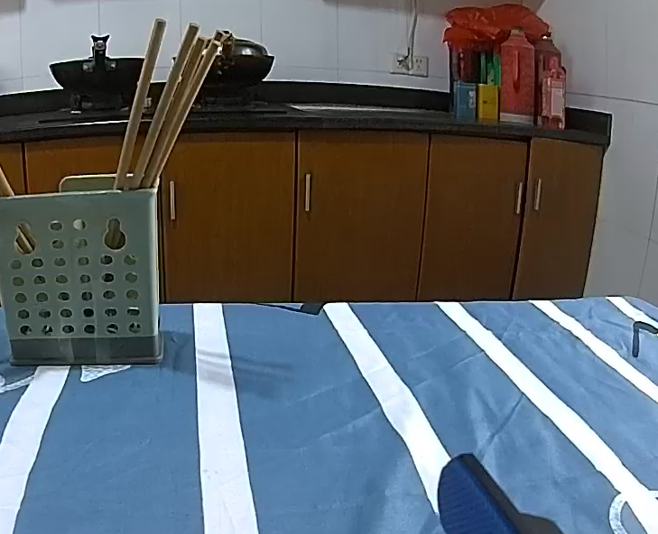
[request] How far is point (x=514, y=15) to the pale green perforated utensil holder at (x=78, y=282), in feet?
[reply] approximately 7.2 feet
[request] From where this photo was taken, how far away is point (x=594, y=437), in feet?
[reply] approximately 1.2 feet
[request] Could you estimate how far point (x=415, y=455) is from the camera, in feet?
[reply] approximately 1.1 feet
